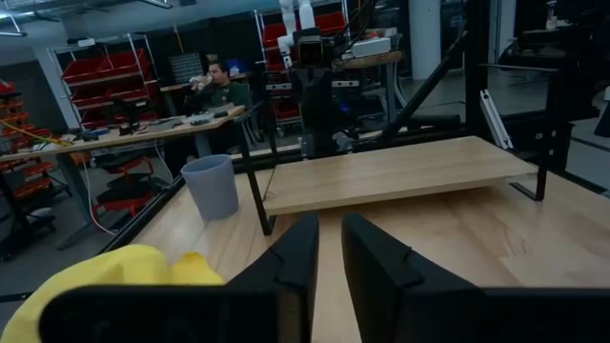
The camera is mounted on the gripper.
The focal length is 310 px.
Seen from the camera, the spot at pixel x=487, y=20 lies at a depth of 0.62 meters.
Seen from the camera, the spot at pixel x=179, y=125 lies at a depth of 2.04 meters.
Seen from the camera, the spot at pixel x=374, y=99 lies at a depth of 2.59 meters.
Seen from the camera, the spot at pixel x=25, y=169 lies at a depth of 2.61 meters.
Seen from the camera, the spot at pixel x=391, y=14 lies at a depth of 3.96 meters.
